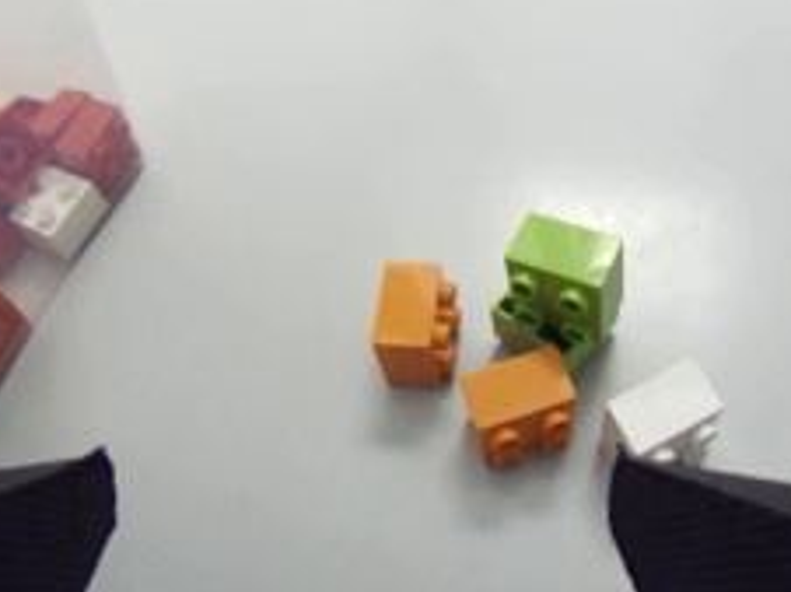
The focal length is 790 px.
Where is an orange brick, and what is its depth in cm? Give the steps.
Position in the image: (411, 320)
Edges: (414, 260), (414, 390)
Size in the image = 390 − 260 = 130 px
Actual size ≈ 4.4 cm
Depth = focal length × actual size ÷ size in the image = 790 × 4.4 ÷ 130 = 26.7 cm
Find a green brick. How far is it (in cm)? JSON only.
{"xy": [565, 281], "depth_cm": 22.4}
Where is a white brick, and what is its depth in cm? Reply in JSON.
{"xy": [666, 415], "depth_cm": 21.8}
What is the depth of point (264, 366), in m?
0.291
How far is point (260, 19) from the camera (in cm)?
40.7
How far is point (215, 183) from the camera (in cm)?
34.6
